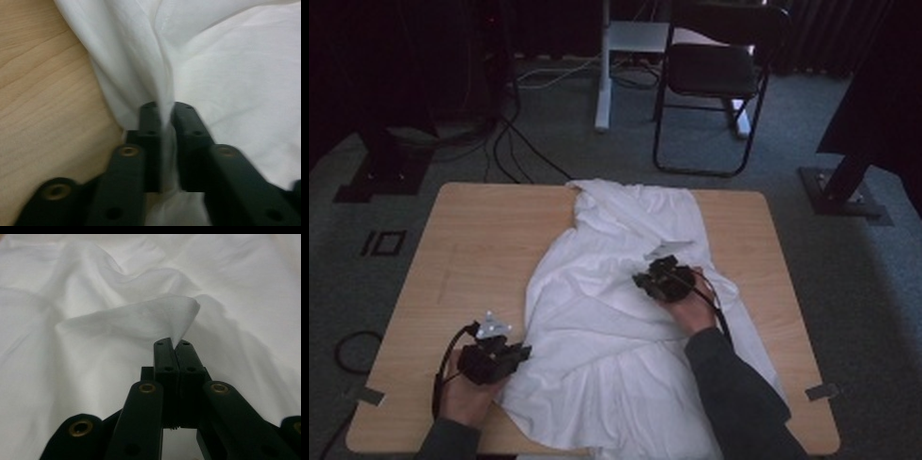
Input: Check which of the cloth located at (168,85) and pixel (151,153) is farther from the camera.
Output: the cloth located at (168,85)
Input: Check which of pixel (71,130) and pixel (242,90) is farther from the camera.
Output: pixel (242,90)
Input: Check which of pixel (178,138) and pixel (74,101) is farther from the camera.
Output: pixel (74,101)
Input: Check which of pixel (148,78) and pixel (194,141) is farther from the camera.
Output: pixel (148,78)
